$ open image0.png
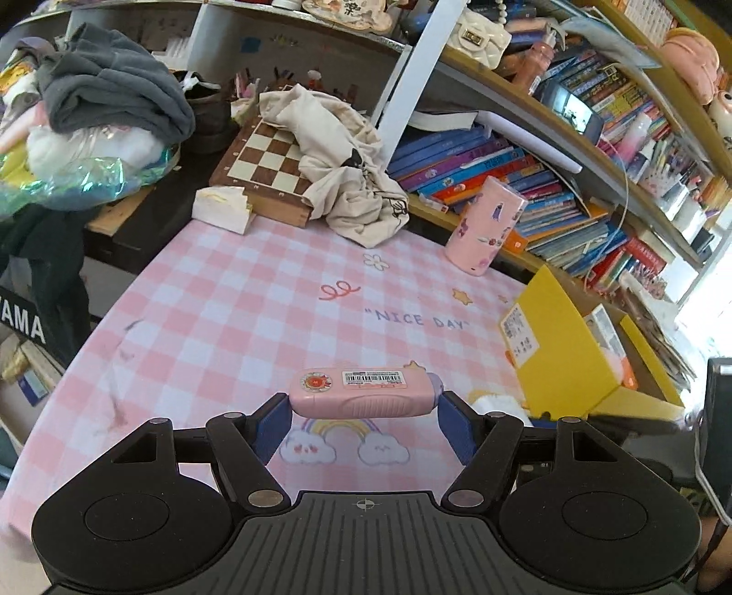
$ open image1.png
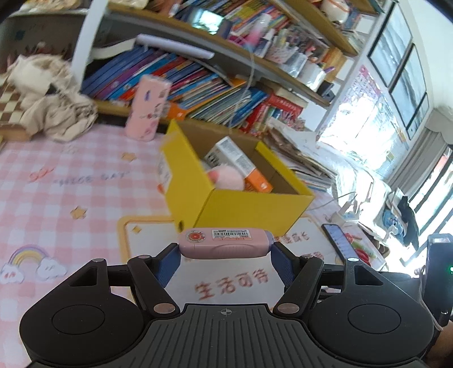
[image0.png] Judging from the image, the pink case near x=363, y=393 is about 6.7 centimeters long.
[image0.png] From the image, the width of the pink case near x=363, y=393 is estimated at 2.3 centimeters.
